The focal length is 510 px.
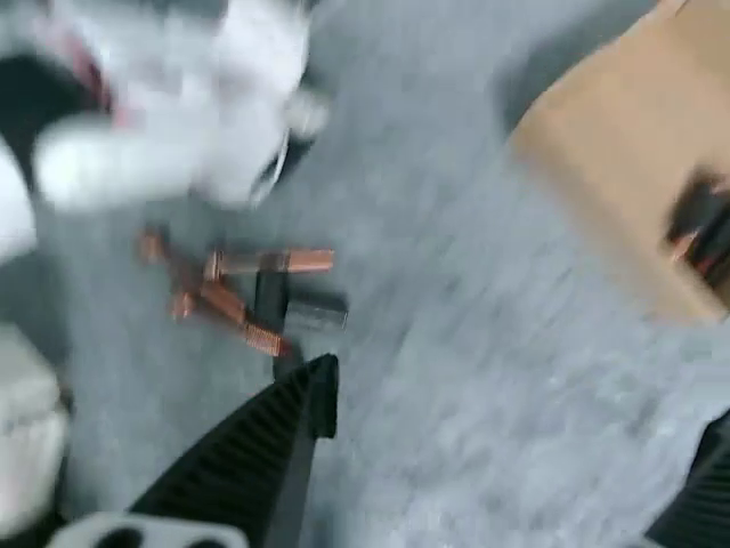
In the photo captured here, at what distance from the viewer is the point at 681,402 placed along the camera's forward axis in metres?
0.300

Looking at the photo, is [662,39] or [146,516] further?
[662,39]

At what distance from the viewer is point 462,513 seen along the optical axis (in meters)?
0.284

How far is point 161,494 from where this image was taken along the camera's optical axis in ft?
0.260

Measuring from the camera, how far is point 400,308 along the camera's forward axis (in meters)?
0.298

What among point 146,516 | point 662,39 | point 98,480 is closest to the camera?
point 146,516

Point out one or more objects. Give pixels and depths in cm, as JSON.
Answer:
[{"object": "sleeve", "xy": [314, 312], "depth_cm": 29.2}]

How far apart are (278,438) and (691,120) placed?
0.345 metres

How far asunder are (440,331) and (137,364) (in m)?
0.171

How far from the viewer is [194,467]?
86 millimetres

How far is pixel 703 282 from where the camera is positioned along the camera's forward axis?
1.008 feet

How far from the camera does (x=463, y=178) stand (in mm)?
314

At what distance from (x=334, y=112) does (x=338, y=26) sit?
0.058m

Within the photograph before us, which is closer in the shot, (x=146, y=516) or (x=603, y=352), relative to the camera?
(x=146, y=516)

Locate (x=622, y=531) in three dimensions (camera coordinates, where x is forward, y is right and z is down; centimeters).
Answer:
(28.8, 13.7, 14.3)

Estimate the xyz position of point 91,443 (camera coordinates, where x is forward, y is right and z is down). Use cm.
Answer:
(27.9, -15.4, 9.1)

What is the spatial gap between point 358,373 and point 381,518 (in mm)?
78

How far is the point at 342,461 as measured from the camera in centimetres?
28.3
